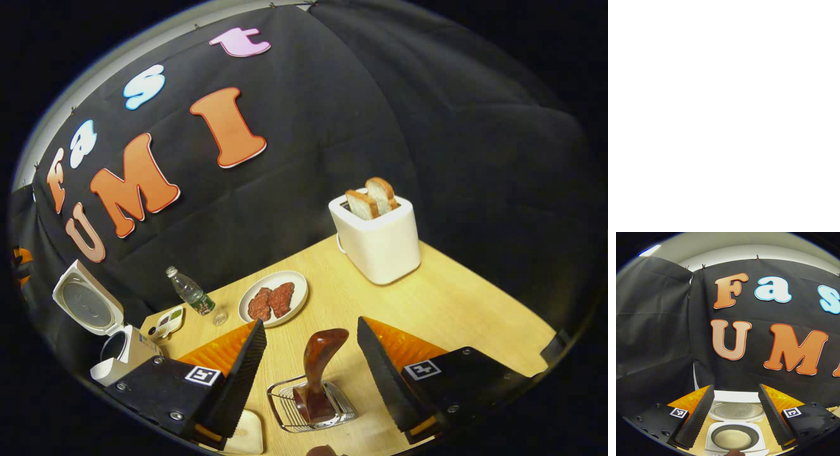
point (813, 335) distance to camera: 37.9 cm
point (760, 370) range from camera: 59.1 cm
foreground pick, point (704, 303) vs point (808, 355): point (808, 355)
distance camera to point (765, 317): 52.0 cm
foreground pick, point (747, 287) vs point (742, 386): point (747, 287)
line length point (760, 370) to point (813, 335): 40.4 cm
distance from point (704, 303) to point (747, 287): 40.7 cm
